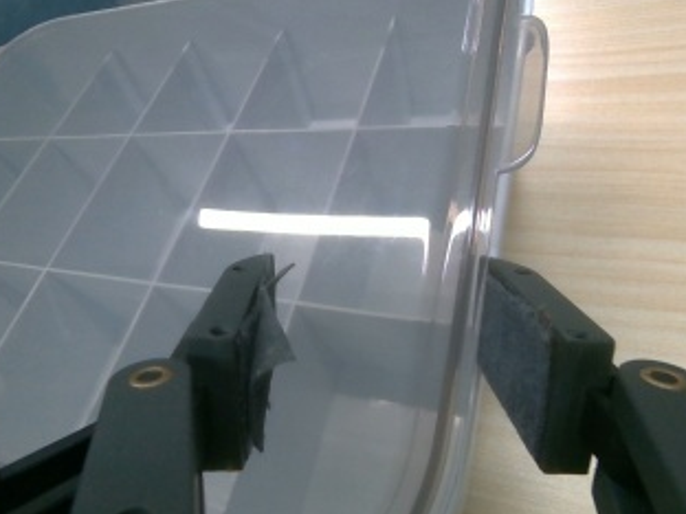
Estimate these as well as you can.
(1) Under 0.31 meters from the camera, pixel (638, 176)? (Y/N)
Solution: Y.
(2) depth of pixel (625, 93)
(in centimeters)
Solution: Approx. 26 centimeters.
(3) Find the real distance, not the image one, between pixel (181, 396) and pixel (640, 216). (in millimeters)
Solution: Approx. 223 millimeters.
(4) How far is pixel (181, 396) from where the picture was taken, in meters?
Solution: Approx. 0.06 meters.
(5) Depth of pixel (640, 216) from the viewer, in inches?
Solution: Approx. 9 inches.
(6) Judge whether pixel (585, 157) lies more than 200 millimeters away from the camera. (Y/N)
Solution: Y.
